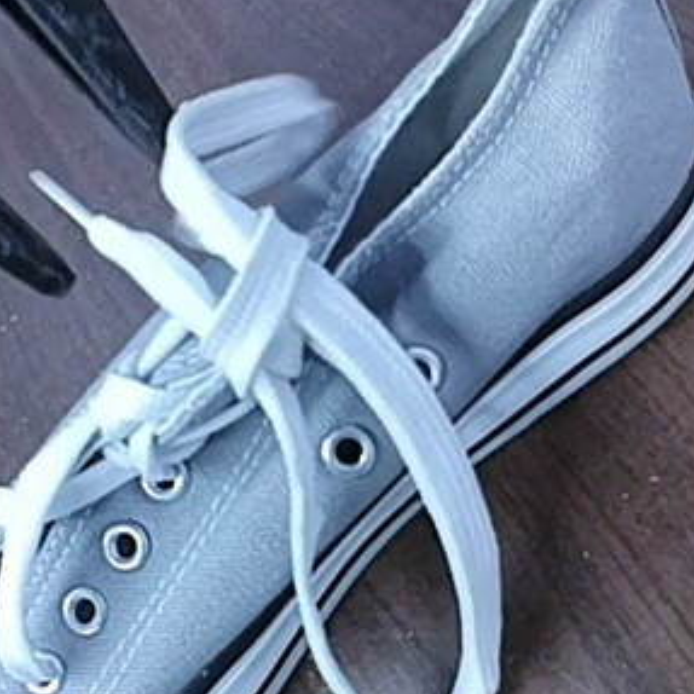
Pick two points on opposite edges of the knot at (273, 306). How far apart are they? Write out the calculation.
Physical span ≈ 2.4 cm
Edges: (234, 388), (305, 240)
Span in the image = √((305 - 234)² + (388 - 240)²) = 164 px
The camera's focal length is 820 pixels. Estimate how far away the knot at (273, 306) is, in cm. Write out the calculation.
Depth = focal length · physical span / span in the image = 820 · 2.4 / 164 = 12.0 cm
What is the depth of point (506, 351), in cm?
13.9
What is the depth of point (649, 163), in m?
0.133
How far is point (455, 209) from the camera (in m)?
0.133
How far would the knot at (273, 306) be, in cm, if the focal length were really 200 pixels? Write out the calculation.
Depth = focal length · physical span / span in the image = 200 · 2.4 / 164 = 2.9 cm
